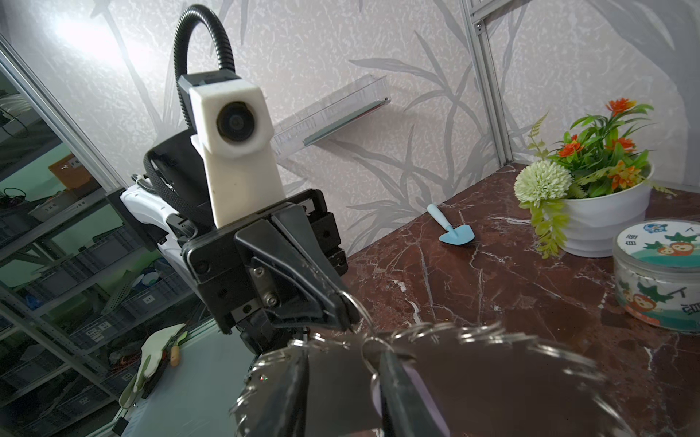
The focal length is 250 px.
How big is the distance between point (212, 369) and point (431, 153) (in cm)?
82.7

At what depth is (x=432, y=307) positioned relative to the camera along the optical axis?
0.459 meters

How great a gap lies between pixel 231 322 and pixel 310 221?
0.084 m

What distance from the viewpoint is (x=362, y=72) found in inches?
26.35

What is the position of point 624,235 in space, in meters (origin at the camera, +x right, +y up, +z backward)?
(0.344, -0.017, -0.298)

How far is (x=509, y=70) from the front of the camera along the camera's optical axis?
0.646 metres

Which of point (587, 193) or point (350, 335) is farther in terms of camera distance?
point (587, 193)

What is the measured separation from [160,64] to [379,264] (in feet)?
2.332

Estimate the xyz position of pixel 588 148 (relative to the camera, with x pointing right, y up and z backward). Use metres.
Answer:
(0.362, 0.098, -0.359)

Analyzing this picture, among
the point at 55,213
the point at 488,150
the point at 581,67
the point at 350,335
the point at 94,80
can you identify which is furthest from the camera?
the point at 55,213

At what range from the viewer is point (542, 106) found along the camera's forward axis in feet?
1.992

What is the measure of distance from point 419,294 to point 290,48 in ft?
2.082

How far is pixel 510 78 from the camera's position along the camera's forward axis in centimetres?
65.5

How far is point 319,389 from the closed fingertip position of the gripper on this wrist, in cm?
2.0

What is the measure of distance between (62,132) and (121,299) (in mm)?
1917

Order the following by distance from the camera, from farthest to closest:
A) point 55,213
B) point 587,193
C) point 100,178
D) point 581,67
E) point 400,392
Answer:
point 55,213 > point 100,178 > point 581,67 > point 587,193 > point 400,392

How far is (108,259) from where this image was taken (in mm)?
1815

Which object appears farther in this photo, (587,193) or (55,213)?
(55,213)

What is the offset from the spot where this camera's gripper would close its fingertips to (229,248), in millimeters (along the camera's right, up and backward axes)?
(-65, 35, -52)

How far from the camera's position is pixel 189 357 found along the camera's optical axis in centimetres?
71.0

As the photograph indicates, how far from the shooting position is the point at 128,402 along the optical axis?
635 millimetres

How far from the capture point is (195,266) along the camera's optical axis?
139 millimetres

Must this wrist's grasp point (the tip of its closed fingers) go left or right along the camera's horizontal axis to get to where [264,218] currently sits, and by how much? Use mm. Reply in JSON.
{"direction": "left", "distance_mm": 47}

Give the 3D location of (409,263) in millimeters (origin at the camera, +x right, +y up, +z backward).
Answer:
(165, -96, -590)

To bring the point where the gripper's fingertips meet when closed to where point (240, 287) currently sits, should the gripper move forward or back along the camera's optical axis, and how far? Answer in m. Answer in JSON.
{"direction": "forward", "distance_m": 0.065}

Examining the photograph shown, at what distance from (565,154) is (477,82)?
0.464 meters
